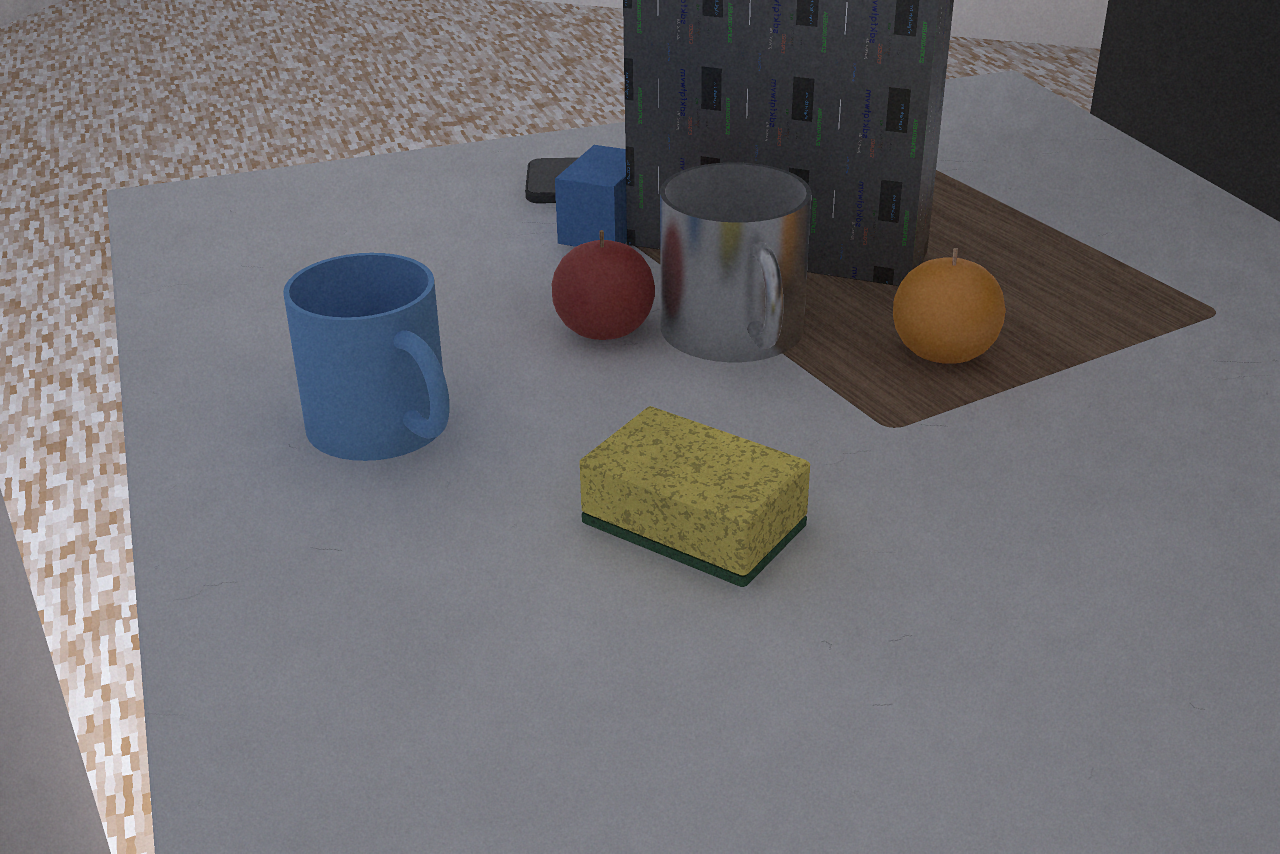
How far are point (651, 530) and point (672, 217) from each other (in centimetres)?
21.9

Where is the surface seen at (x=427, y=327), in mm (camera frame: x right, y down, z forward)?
(-112, -53, 759)

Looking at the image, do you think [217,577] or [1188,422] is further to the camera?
[1188,422]

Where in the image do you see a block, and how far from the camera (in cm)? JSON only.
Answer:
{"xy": [592, 197], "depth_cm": 97.2}

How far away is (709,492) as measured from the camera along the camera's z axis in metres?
0.678

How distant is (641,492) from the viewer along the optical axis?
688 millimetres

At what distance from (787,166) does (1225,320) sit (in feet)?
0.953

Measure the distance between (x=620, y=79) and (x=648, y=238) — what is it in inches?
116.96

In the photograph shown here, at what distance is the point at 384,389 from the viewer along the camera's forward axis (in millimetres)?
754

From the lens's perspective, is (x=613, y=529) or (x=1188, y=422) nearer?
(x=613, y=529)

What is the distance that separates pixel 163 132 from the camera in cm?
355.3

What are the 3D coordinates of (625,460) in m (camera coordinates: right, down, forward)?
(-0.007, 0.016, 0.702)

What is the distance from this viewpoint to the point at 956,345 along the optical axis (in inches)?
32.48

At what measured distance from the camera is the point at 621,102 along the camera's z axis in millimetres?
3699

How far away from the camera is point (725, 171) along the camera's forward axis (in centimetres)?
88.6

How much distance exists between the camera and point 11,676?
42.81 inches

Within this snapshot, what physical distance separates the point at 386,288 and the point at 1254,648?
48.0 cm

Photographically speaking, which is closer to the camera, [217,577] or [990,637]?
[990,637]
